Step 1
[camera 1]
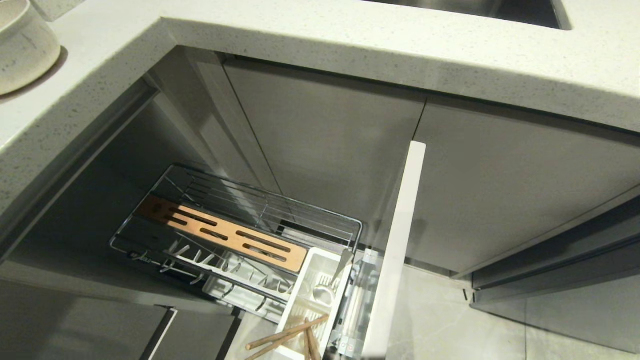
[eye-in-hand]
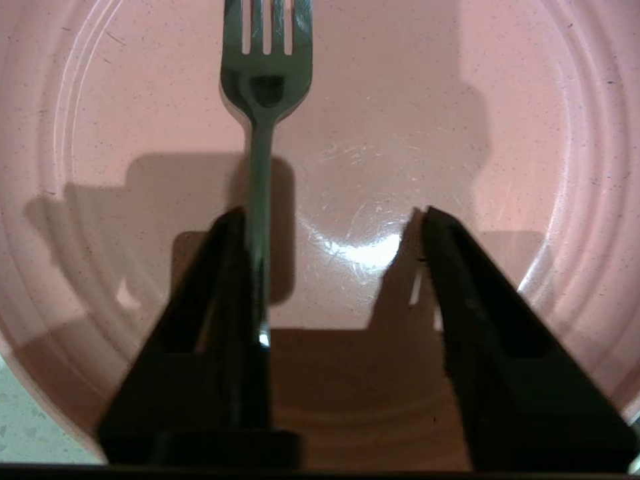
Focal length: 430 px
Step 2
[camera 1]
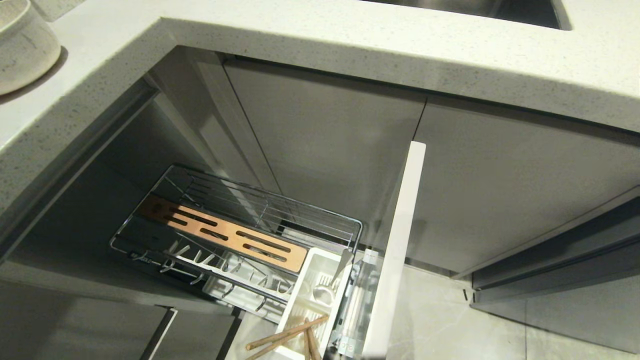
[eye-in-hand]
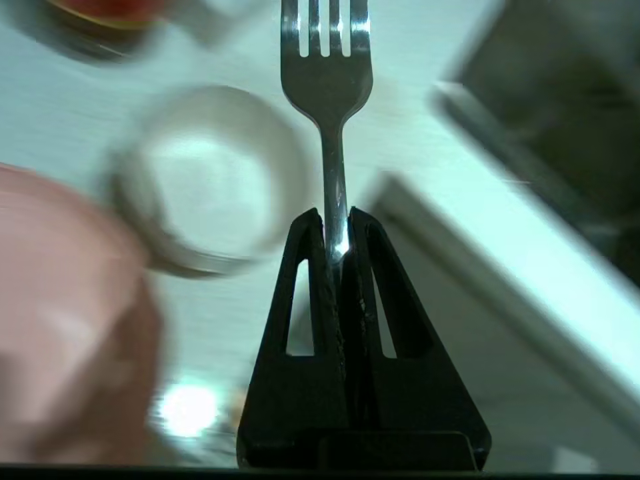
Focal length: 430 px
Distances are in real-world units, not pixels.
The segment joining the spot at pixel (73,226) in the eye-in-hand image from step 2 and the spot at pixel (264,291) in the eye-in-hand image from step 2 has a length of 120 millimetres.
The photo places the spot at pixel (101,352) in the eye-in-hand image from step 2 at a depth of 216 millimetres.
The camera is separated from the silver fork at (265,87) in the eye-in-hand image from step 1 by 116 millimetres.
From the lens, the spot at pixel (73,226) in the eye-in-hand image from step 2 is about 219 millimetres away.
